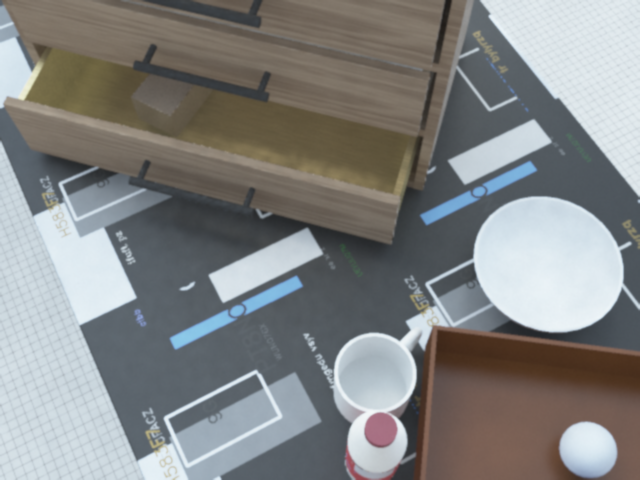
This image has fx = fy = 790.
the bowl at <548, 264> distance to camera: 95.0 centimeters
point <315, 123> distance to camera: 102.5 centimeters
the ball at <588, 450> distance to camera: 80.2 centimeters
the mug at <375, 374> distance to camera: 89.2 centimeters
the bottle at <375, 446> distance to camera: 70.8 centimeters
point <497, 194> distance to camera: 99.6 centimeters
